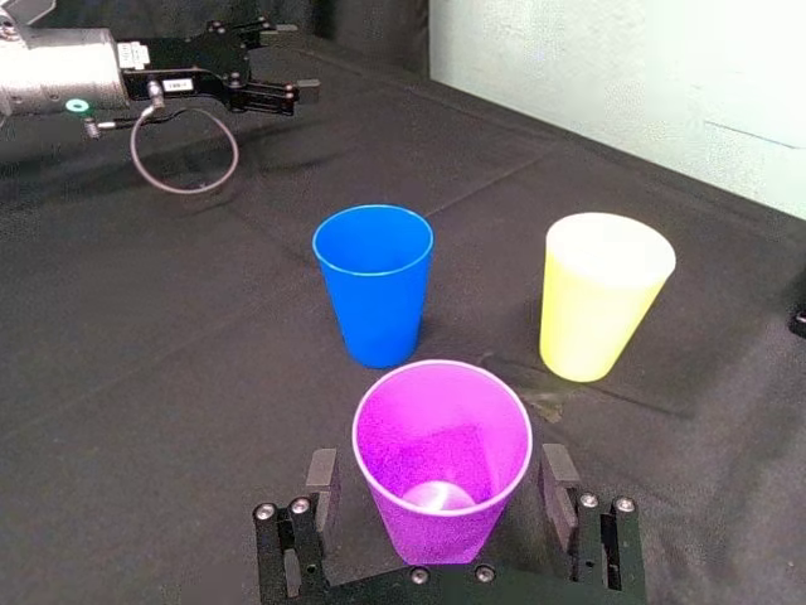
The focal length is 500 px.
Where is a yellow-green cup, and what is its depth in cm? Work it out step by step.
Pixel: (608, 264)
Endpoints: (542, 359), (630, 219)
Apparent size = √((630 − 542)² + (359 − 219)²) = 165 px
Physical size ≈ 9.3 cm
Depth = focal length × physical size ÷ apparent size = 500 × 9.3 ÷ 165 = 28.2 cm
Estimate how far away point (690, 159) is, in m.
0.717
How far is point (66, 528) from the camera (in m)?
0.232
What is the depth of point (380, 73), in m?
0.697
